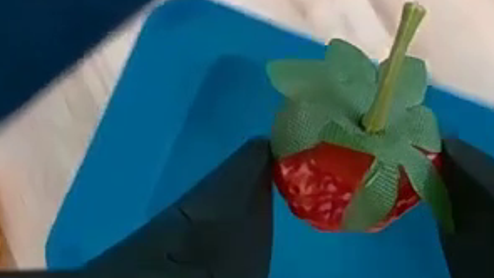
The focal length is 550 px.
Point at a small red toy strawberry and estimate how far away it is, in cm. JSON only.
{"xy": [355, 131], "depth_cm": 9.4}
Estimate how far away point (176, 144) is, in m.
0.28
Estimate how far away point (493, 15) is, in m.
0.27
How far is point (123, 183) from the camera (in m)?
0.24
